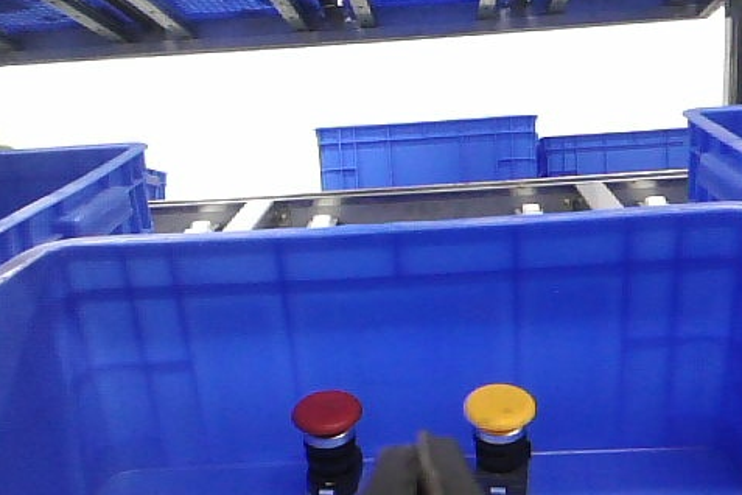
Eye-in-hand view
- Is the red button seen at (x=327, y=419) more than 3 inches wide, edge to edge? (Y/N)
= N
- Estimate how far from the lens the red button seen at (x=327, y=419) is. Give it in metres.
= 0.421
